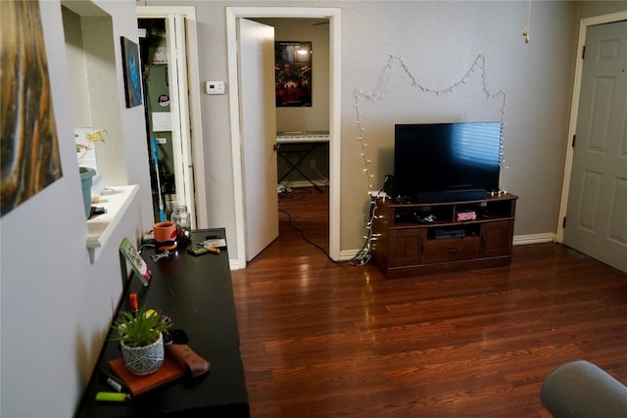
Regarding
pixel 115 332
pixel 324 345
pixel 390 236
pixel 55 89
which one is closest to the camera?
pixel 55 89

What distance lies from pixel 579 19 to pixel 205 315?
13.6ft

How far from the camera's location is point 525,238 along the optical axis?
4664 millimetres

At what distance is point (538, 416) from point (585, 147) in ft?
9.44

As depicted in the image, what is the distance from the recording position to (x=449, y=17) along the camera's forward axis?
13.0ft

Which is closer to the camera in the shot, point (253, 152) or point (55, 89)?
point (55, 89)

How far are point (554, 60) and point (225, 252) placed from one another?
11.5 ft

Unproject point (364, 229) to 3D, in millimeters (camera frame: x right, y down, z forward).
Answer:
(444, 178, 4246)

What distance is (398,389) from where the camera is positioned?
2.46 m

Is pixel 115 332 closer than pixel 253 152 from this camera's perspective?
Yes

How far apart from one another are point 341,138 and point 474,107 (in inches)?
47.3

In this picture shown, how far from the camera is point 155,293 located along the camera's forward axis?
1881mm

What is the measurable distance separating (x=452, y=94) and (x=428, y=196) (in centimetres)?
95

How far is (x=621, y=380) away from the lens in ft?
8.26

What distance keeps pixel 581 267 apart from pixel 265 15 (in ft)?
10.7

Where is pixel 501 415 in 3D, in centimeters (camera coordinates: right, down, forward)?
(86, 95, 226)

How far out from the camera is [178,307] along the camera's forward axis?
1751 millimetres

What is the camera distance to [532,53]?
420 centimetres

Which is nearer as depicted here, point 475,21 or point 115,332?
point 115,332

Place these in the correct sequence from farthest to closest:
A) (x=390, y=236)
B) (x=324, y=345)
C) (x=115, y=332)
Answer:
1. (x=390, y=236)
2. (x=324, y=345)
3. (x=115, y=332)

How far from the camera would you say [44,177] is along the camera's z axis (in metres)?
1.06

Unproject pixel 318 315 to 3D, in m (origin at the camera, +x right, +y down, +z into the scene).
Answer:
(0.04, 0.71, 3.25)

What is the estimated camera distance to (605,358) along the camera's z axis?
272cm
